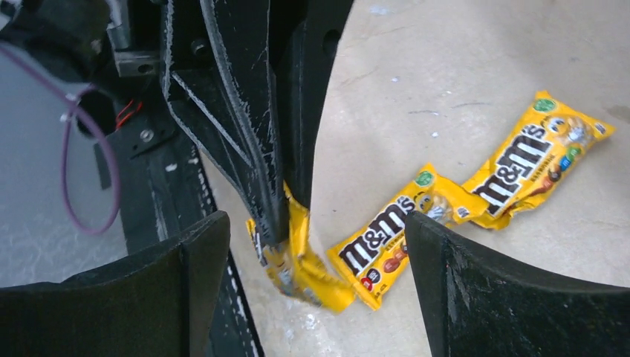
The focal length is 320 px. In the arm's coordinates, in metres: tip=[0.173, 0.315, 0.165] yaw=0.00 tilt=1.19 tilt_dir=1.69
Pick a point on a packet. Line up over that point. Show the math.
Packet: pixel (556, 133)
Going straight down, the gripper lands at: (317, 216)
Error right in the image ~ 0.158 m
Error up in the image ~ 0.081 m
Image right, in the arm's axes = (cos(yaw), sin(yaw)) = (cos(0.00), sin(0.00)) = (1.000, 0.000)
Image up, in the arm's axes = (-sin(yaw), cos(yaw)) = (0.000, 1.000)
Move = error right * image right + error up * image up = 0.158 * (1.000, 0.000) + 0.081 * (0.000, 1.000) = (0.158, 0.081) m
Goal = tip + move = (0.173, 0.315) + (0.158, 0.081) = (0.331, 0.396) m
Distance to move = sqrt(0.158**2 + 0.081**2) = 0.178 m
Already lined up (within 0.02 m)? 0.178 >= 0.02, so no
